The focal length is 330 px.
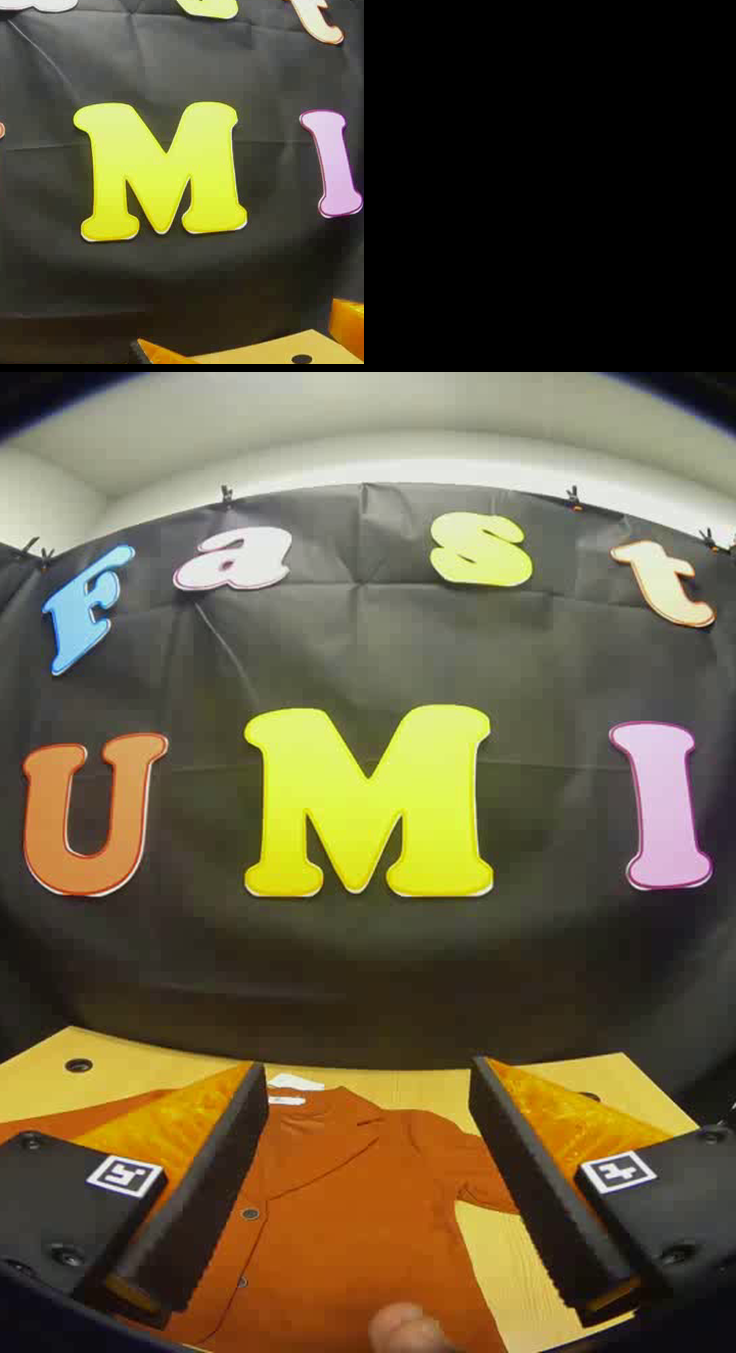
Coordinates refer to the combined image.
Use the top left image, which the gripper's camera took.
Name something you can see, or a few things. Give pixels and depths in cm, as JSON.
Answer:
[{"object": "black cloth wall", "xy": [116, 277], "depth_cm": 60.8}]

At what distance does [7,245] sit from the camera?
54.8 centimetres

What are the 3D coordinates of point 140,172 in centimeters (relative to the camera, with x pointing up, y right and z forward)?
(2.1, -7.9, 63.1)

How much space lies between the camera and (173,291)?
0.65 meters

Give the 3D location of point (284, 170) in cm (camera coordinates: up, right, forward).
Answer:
(3.4, 24.3, 73.6)

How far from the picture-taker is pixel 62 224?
1.923 ft

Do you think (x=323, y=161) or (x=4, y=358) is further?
(x=323, y=161)

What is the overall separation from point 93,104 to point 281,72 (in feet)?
1.63

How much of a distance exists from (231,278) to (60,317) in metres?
0.38

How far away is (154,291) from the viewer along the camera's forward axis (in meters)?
0.64

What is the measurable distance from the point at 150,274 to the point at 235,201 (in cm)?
24.7

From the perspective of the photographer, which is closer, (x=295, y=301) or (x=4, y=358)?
(x=4, y=358)

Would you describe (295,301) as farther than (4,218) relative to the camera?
Yes

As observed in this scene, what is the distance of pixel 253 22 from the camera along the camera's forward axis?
31.00 inches

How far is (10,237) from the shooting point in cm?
55.1

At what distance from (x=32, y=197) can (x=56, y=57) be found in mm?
345

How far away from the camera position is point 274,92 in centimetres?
77.0

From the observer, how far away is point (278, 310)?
719mm
